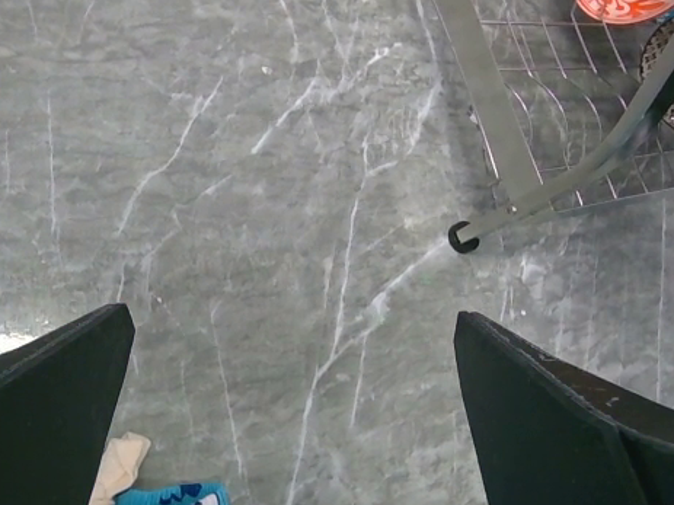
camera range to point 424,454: 363 millimeters
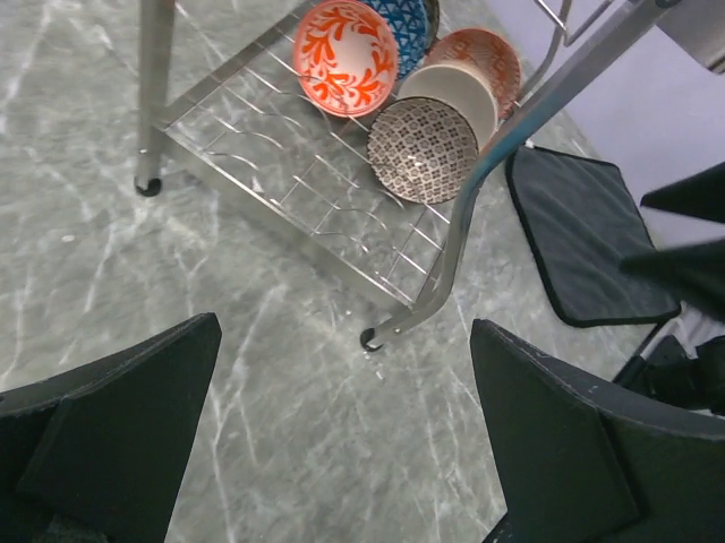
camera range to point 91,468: 81 millimeters
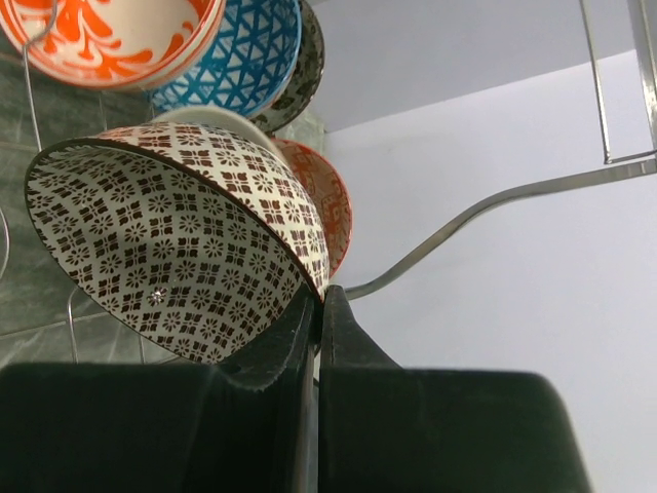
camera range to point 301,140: 587 millimeters
